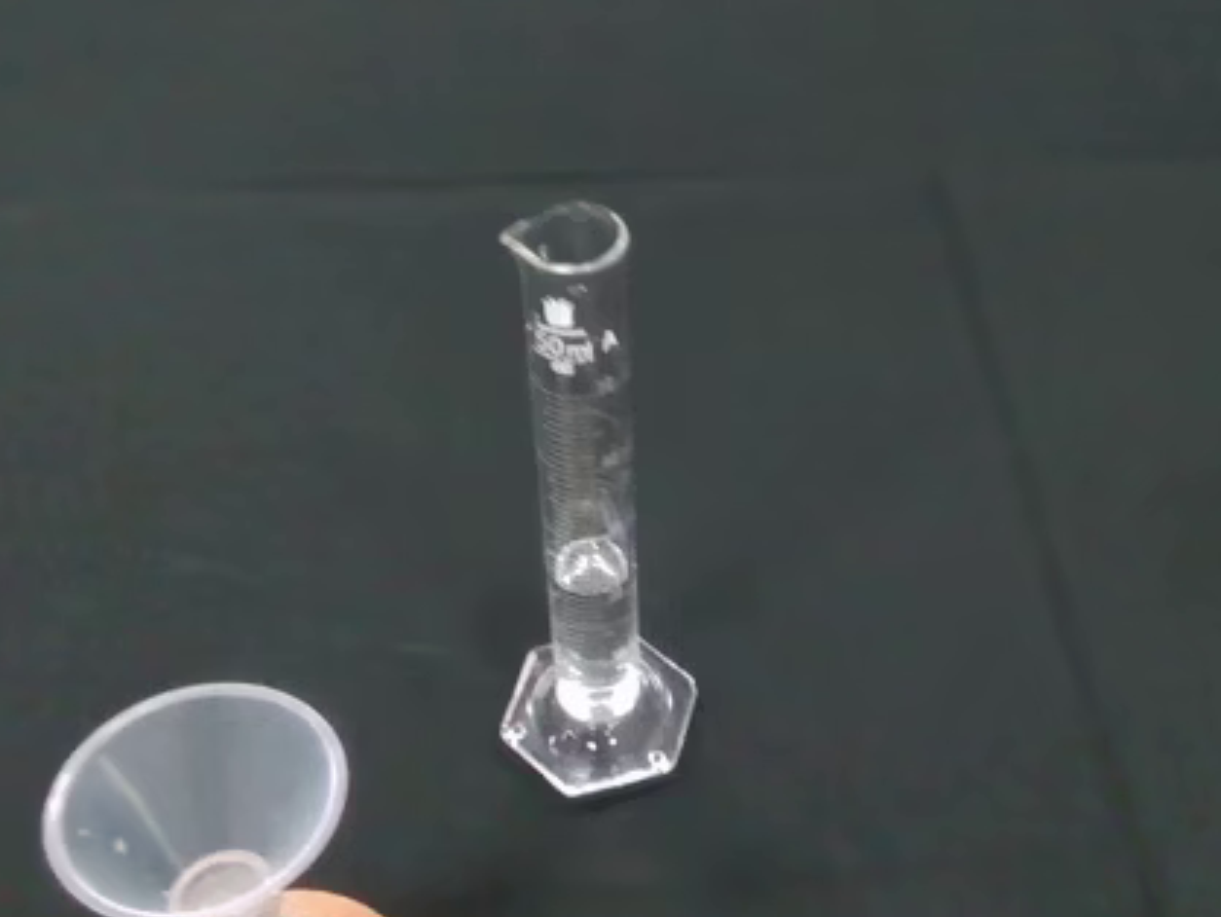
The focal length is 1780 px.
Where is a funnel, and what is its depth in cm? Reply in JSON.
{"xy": [194, 804], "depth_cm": 41.7}
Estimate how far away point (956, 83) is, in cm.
83.5
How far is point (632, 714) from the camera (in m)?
0.556
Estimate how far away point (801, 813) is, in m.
0.540
